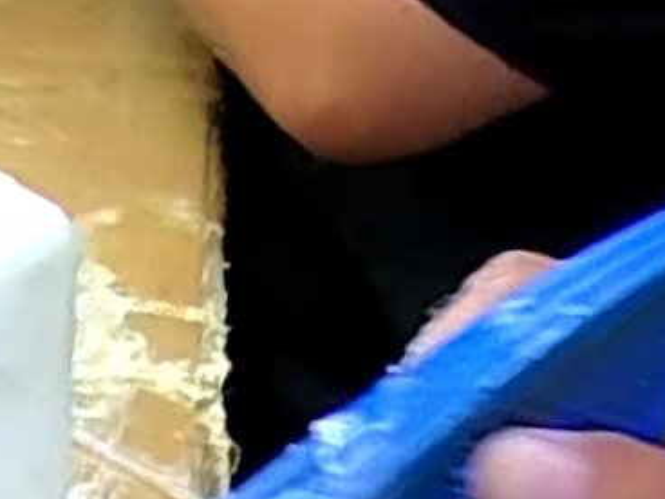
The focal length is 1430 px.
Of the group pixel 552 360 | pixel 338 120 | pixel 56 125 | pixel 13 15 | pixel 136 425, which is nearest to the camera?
pixel 552 360

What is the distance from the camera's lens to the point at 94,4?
32.14 inches

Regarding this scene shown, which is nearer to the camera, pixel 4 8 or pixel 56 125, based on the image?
pixel 56 125

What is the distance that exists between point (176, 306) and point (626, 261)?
38.5 cm

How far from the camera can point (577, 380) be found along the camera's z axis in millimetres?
214

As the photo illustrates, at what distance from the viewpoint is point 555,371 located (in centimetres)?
21.1

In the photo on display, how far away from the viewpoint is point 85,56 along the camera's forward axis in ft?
2.523

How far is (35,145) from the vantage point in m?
0.698

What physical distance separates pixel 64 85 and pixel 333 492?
566mm

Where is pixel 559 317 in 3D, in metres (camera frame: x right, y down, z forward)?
(0.033, 0.010, 0.212)

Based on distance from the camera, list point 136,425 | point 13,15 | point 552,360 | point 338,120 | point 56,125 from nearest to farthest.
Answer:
1. point 552,360
2. point 136,425
3. point 338,120
4. point 56,125
5. point 13,15

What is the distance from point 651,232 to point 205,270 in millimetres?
419

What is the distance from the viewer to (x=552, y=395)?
0.701 feet

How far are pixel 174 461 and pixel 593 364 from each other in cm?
31.2

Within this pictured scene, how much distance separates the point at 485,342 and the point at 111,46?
59.4cm

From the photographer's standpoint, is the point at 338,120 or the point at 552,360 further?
the point at 338,120

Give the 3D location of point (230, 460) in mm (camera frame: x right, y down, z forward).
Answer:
(-37, 77, 521)

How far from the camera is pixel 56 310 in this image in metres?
0.337

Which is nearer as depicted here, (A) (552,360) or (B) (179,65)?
(A) (552,360)

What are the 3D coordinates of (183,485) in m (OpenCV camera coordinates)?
(-0.052, 0.082, 0.494)

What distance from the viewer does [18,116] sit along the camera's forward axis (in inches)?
28.50

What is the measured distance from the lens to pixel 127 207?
2.140ft

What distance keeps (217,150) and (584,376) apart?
20.45 inches
